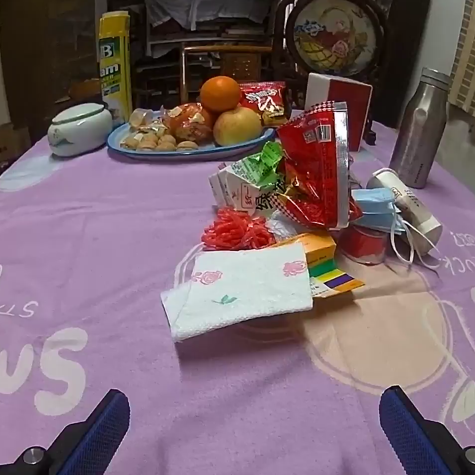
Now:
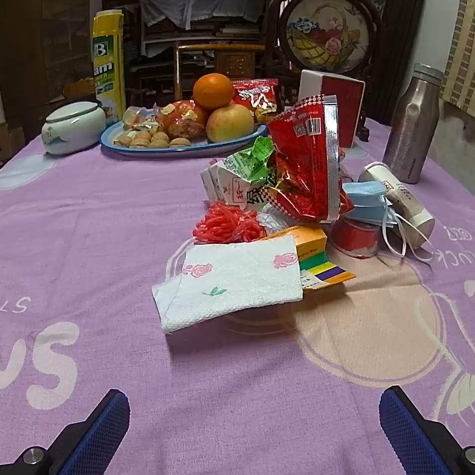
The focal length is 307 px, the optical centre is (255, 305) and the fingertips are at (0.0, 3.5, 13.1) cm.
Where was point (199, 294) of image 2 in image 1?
[209, 302]
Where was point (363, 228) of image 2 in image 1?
[372, 235]
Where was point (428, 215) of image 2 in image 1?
[436, 223]
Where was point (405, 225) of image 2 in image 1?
[413, 233]
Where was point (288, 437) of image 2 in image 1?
[297, 445]
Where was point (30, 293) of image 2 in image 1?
[37, 297]
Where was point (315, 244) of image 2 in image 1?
[324, 251]
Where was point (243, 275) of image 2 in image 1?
[253, 283]
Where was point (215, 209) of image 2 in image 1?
[224, 215]
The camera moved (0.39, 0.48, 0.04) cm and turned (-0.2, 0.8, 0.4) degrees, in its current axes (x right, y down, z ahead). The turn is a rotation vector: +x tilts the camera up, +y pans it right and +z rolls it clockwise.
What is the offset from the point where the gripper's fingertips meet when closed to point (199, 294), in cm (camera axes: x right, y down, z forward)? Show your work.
In image 1: (209, 302)
Lens distortion: small
Without the rotation = (209, 302) rotated by (0.2, -0.8, -0.4) degrees = (205, 301)
Parallax in y = 301 - 294 = 7 px, too small to triangulate
Depth by eye ≈ 20.1 cm
Right of the camera = (x - centre x) · depth / focal length = (199 - 255) · 20.1 / 307 = -3.7 cm
Down from the camera = (y - centre y) · depth / focal length = (294 - 305) · 20.1 / 307 = -0.7 cm
Offset = (right, down, depth) - fingertips = (-3.7, -0.7, 20.1) - (0.0, 3.5, 13.1) = (-3.7, -4.2, 7.0) cm
Between the fingers? no
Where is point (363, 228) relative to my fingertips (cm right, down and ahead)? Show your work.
In image 1: (372, 235)
Lens distortion: too large to triangulate
Depth by eye ≈ 27.8 cm
Right of the camera ≈ 10.5 cm
Down from the camera ≈ -7.5 cm
Offset = (right, down, depth) - fingertips = (10.5, -7.5, 27.8) - (0.0, 3.5, 13.1) = (10.5, -11.0, 14.7) cm
Between the fingers? no
